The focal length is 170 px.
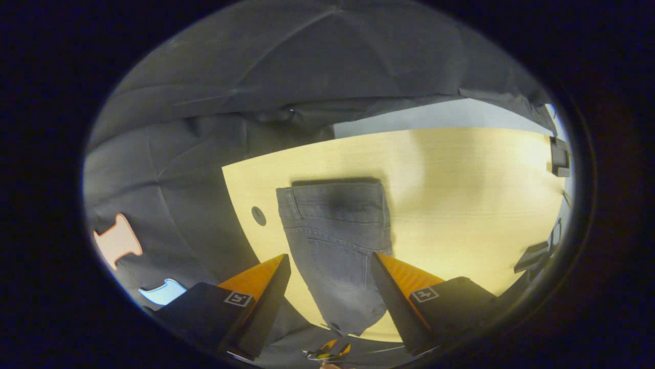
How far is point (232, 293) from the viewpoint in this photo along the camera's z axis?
6.8cm

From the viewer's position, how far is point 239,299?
0.214 feet

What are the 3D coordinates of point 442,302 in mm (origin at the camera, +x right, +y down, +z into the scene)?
(61, 60, 53)

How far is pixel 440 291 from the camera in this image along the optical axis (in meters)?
0.06

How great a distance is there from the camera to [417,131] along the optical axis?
13.2 centimetres

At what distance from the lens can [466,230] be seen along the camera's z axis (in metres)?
0.13

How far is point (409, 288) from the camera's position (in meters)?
0.08

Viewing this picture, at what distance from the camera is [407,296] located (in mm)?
72

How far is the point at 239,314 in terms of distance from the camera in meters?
0.05
